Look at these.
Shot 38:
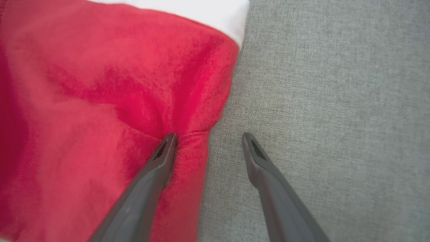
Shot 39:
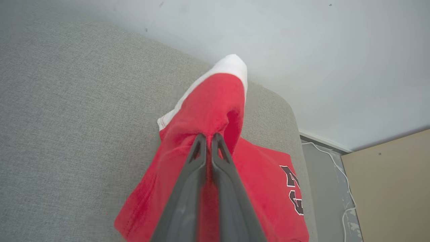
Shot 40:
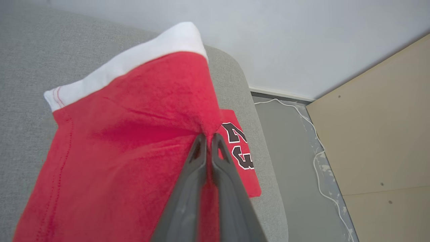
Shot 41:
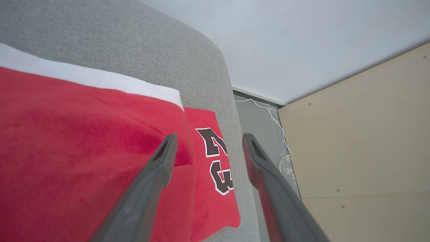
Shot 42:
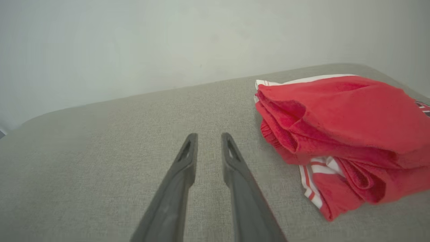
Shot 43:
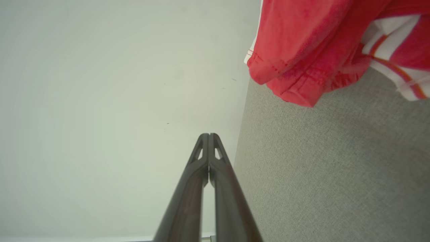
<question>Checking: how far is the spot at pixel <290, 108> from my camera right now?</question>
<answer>22.4 cm</answer>
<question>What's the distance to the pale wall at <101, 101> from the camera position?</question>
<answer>51.1 cm</answer>
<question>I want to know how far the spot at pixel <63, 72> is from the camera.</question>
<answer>46.1 cm</answer>
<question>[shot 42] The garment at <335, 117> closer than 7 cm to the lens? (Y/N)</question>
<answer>N</answer>
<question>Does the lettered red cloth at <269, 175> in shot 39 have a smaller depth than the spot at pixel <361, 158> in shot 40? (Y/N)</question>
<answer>Y</answer>
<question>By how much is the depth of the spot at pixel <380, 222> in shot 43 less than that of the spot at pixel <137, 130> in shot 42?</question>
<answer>17.7 cm</answer>
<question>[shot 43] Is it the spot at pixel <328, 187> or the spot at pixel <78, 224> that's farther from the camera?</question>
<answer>the spot at pixel <78, 224></answer>
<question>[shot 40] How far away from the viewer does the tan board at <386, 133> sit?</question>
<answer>61.7 cm</answer>
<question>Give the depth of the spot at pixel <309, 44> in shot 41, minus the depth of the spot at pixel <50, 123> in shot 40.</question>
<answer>39.1 cm</answer>
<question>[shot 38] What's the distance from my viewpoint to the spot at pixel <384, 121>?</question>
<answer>8.9 cm</answer>
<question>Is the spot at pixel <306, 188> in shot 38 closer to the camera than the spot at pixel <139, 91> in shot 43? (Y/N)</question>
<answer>Y</answer>
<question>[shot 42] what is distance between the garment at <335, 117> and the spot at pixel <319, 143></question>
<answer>2.9 cm</answer>
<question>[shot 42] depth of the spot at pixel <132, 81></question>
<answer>59.6 cm</answer>
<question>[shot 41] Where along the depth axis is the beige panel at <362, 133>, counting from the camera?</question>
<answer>64.7 cm</answer>
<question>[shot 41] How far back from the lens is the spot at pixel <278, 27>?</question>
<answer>49.8 cm</answer>
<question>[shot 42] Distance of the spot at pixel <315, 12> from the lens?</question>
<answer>45.5 cm</answer>
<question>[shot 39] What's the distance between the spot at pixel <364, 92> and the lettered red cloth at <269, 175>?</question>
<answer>58.3 cm</answer>
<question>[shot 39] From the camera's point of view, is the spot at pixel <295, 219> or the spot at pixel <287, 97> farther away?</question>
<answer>the spot at pixel <287, 97></answer>
